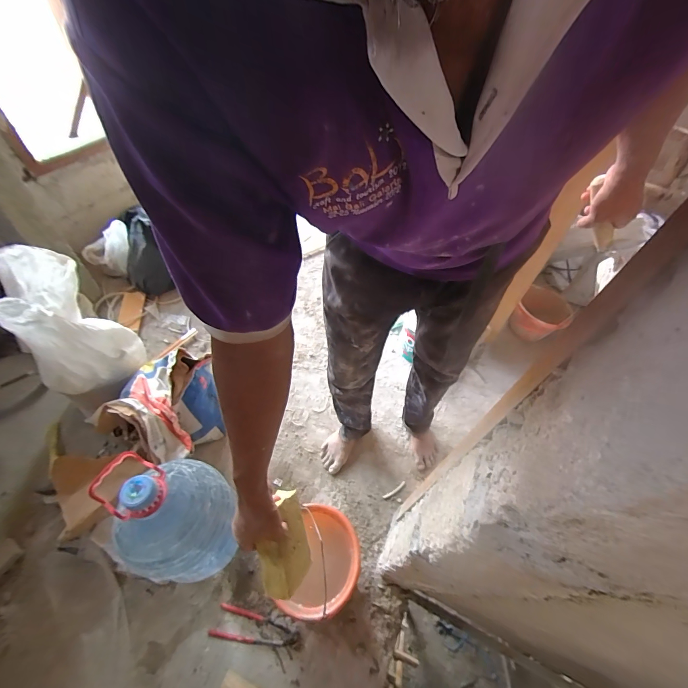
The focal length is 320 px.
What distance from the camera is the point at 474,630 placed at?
1000mm

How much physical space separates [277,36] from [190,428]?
1.00m

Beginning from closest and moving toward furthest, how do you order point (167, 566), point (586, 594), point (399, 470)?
point (586, 594) < point (167, 566) < point (399, 470)

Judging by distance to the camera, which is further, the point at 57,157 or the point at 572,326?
the point at 57,157

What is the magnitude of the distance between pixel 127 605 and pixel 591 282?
2.02m

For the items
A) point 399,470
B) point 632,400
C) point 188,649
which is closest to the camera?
point 632,400

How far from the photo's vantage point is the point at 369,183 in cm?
25.1

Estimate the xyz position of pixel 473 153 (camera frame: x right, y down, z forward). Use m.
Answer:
(0.085, -0.124, 0.212)

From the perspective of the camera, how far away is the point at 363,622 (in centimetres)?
80.4

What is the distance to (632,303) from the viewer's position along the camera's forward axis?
0.679 ft

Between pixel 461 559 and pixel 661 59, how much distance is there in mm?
464

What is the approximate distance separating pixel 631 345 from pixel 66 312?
1.02 meters

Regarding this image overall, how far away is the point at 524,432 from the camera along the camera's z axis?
0.28m

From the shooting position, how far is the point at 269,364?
0.37m

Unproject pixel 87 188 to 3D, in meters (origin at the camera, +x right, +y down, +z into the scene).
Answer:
(-0.885, -0.536, 1.116)

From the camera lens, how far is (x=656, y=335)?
0.552 feet

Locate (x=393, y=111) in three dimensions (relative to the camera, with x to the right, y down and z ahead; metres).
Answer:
(0.032, -0.151, 0.210)

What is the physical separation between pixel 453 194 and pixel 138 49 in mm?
208

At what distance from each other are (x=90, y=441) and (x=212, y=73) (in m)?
1.31

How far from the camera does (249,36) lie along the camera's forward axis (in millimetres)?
165

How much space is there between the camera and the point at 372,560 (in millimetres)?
889

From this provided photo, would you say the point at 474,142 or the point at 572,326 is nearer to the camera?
the point at 474,142

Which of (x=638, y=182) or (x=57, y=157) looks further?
(x=57, y=157)
